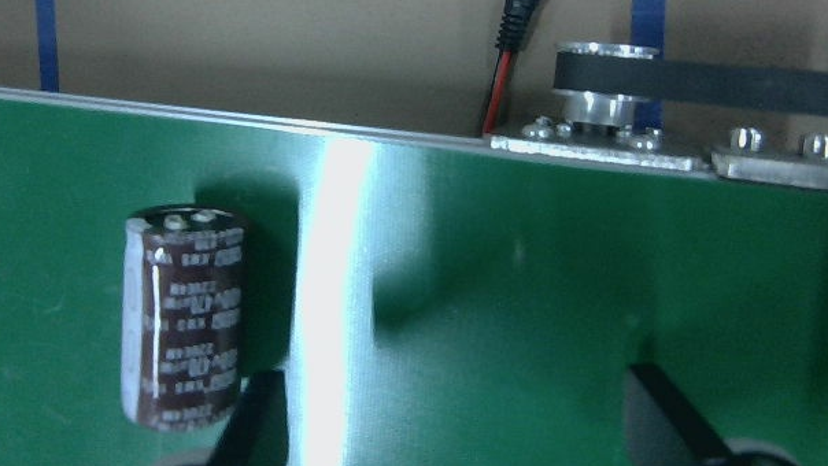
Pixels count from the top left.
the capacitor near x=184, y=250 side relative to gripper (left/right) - left
